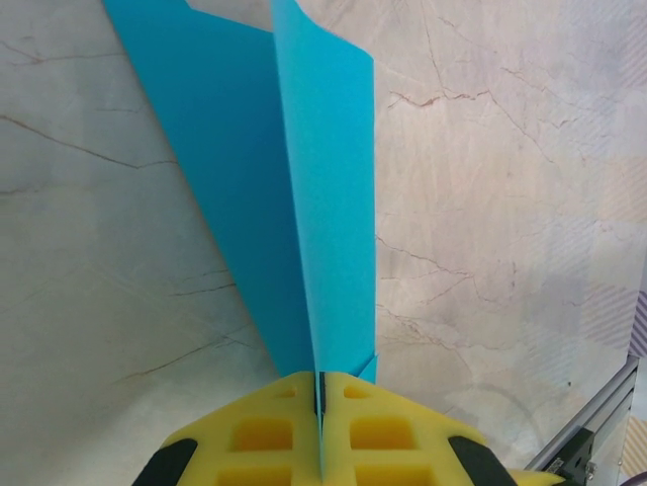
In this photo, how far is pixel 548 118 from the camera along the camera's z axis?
0.743 feet

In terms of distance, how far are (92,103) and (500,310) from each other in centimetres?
21.7

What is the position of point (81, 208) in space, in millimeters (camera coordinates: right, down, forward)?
(-50, -8, 83)

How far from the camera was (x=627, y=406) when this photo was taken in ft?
1.726

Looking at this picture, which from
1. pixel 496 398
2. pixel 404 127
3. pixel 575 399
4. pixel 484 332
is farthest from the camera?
pixel 575 399

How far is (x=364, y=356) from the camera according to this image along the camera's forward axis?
5.91 inches

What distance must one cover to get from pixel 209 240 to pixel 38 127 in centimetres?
4.3

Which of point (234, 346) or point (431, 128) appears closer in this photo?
point (234, 346)

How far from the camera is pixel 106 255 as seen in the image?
87 millimetres

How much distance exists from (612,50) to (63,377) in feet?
1.199

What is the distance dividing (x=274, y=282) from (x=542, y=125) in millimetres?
191

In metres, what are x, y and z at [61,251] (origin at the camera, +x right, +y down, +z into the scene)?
(-0.053, 0.002, 0.082)

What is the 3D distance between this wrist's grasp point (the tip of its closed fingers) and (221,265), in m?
0.042

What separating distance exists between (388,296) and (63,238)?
0.364 ft

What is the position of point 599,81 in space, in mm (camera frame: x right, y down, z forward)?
(195, -112, 272)

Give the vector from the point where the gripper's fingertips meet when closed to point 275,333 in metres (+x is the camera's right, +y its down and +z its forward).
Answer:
(-0.013, -0.008, 0.026)

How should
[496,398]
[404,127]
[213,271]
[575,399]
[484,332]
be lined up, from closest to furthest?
1. [213,271]
2. [404,127]
3. [484,332]
4. [496,398]
5. [575,399]

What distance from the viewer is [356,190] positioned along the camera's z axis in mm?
132

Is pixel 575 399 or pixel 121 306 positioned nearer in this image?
pixel 121 306

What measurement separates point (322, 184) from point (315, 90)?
27 millimetres

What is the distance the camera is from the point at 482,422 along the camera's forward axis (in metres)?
0.233

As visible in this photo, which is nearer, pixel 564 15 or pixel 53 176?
pixel 53 176

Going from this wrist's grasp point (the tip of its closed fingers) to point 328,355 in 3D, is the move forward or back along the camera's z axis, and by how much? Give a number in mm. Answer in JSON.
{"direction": "forward", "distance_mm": 43}

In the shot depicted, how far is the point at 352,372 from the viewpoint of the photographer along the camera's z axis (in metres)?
0.146

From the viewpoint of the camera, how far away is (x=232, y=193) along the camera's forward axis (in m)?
0.103

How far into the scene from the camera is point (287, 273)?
4.64 inches

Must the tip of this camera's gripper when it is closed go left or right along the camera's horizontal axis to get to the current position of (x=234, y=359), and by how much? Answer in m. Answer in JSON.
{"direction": "left", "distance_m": 0.025}
